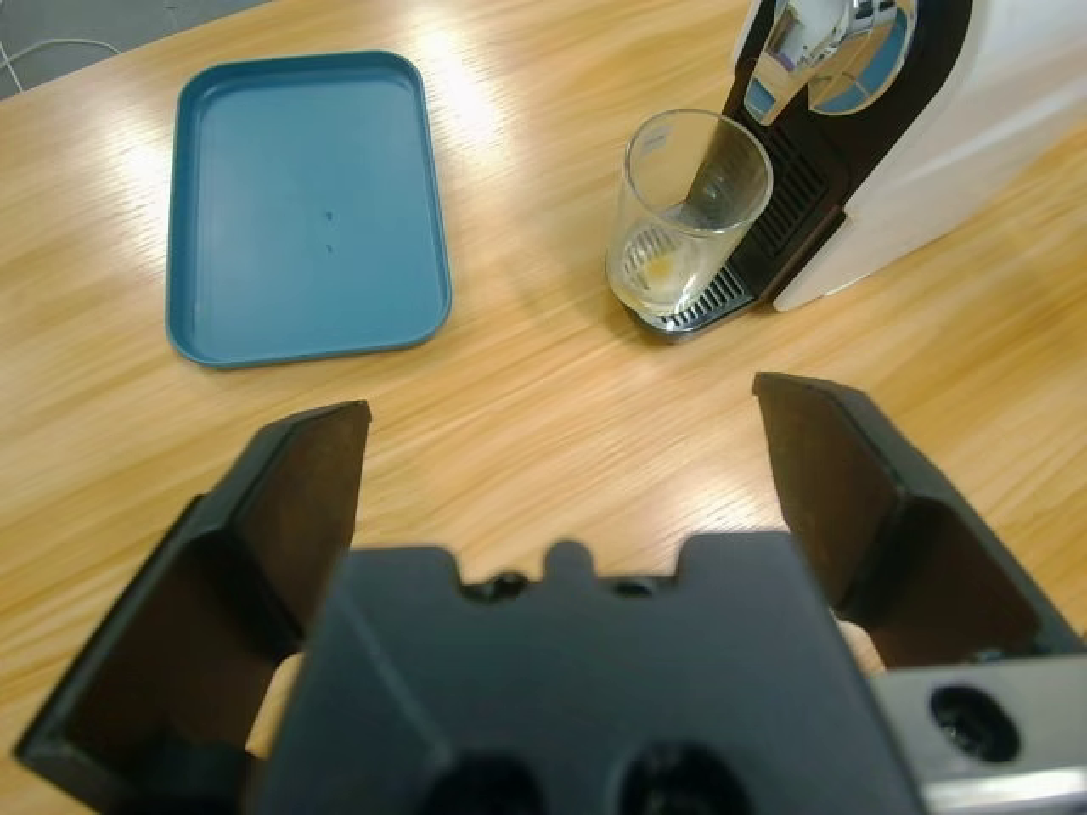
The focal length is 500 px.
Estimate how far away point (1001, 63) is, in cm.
16.7
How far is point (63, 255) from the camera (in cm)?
31.5
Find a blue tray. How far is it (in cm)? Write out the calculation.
Location: (304, 204)
Endpoints: (168, 222), (436, 195)
Size in the image = √((436 − 168)² + (222 − 195)²) = 269 px
Actual size ≈ 17.0 cm
Depth = focal length × actual size / size in the image = 500 × 17.0 / 269 = 31.6 cm
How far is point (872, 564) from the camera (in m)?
0.080
